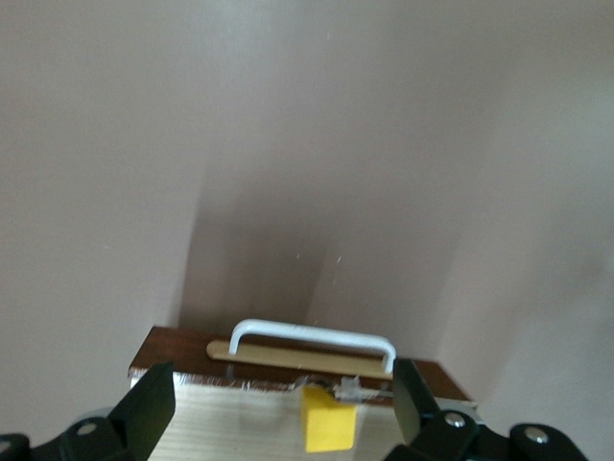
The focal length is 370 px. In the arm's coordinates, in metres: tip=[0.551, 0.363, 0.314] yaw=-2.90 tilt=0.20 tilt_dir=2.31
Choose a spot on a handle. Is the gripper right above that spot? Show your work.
Handle: at (312, 337)
Where the gripper would land: (273, 208)
Gap right in the picture ≈ 0.031 m
Gap up in the picture ≈ -0.093 m
Picture right, in the arm's axes = (cos(yaw), sin(yaw)) = (cos(-2.90), sin(-2.90)) = (-0.971, -0.239)
Picture up, in the arm's axes = (-sin(yaw), cos(yaw)) = (0.239, -0.971)
Move = gap right · picture right + gap up · picture up = 0.031 · (-0.971, -0.239) + (-0.093) · (0.239, -0.971) = (-0.052, 0.083) m
Goal = tip + move = (0.551, 0.363) + (-0.052, 0.083) = (0.499, 0.446) m
Length of the move = √((-0.052)² + 0.083²) = 0.098 m
Lined up (within 0.02 m)? 0.098 ≥ 0.02, so no
